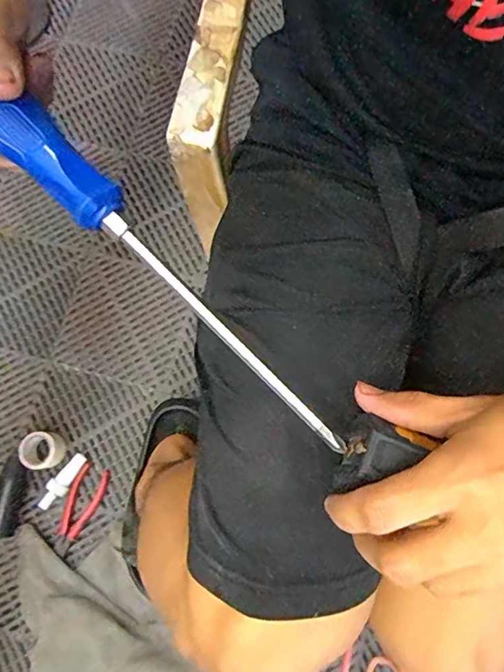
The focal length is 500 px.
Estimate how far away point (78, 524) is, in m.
0.768
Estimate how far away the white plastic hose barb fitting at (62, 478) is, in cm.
78.0
